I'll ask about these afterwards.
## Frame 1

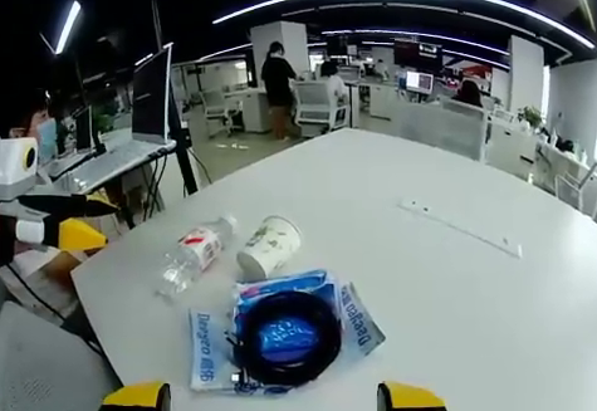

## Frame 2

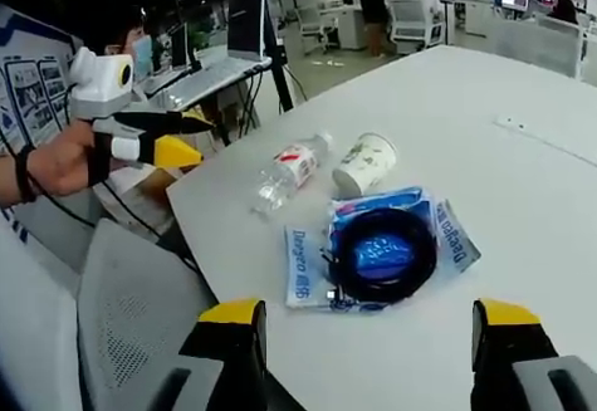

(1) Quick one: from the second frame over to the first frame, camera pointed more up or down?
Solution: up
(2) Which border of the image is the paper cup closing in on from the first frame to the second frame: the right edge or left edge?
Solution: right edge
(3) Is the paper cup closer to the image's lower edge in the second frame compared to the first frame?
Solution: no
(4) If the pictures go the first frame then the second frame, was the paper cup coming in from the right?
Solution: no
